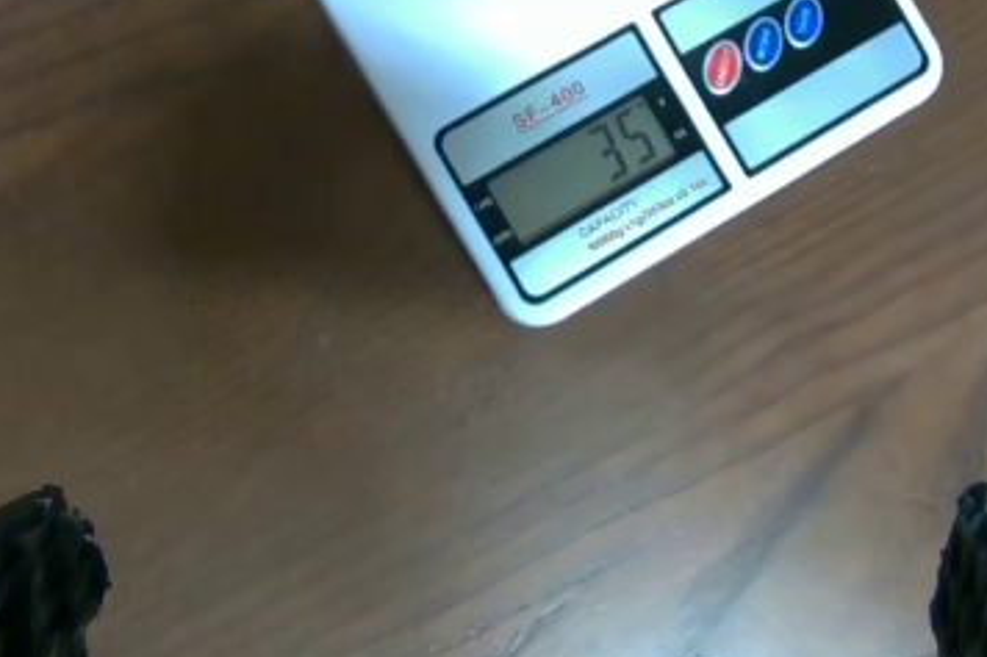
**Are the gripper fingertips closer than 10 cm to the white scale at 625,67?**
No

